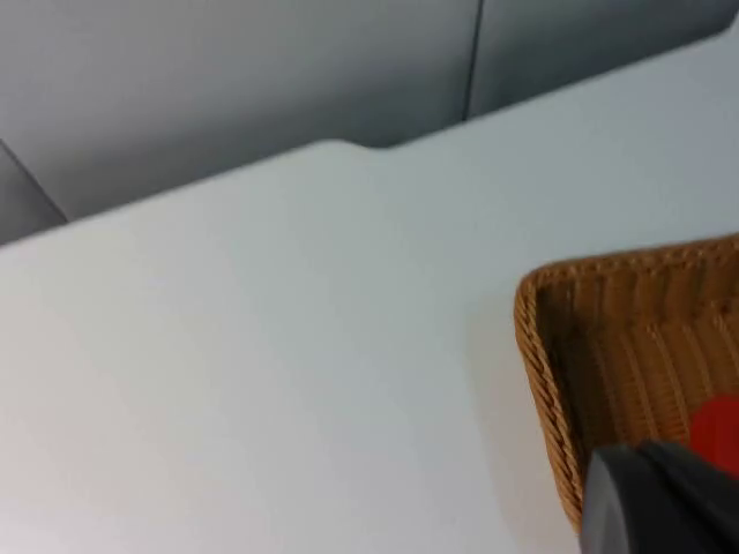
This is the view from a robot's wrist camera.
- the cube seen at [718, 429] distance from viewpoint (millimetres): 471
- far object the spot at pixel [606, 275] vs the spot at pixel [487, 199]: spot at pixel [487, 199]
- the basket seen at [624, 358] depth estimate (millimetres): 528
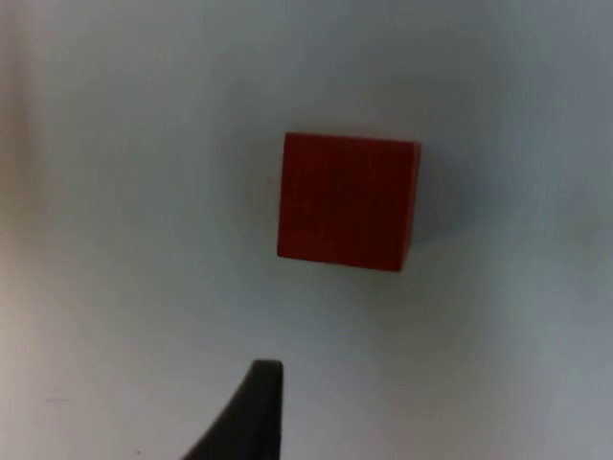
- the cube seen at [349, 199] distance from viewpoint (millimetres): 222
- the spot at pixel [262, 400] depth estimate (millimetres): 97
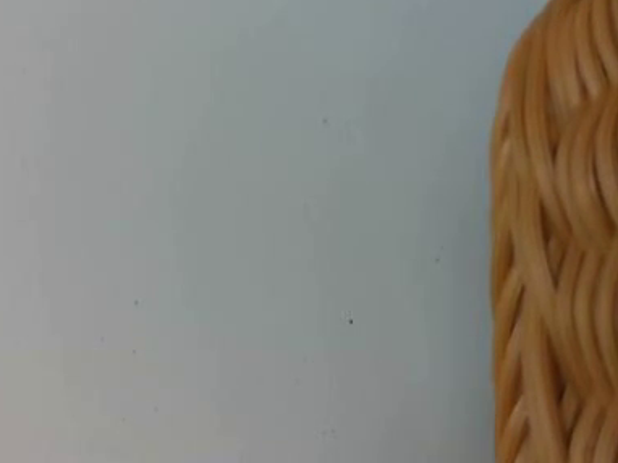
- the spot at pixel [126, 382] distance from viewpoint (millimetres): 250
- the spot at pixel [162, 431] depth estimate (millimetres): 253
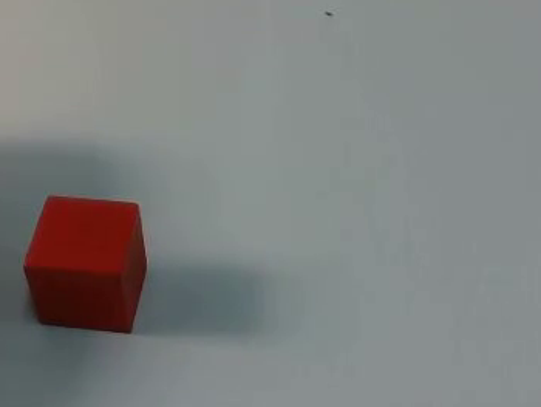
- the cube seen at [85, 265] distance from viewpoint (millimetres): 444
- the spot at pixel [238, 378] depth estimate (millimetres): 455
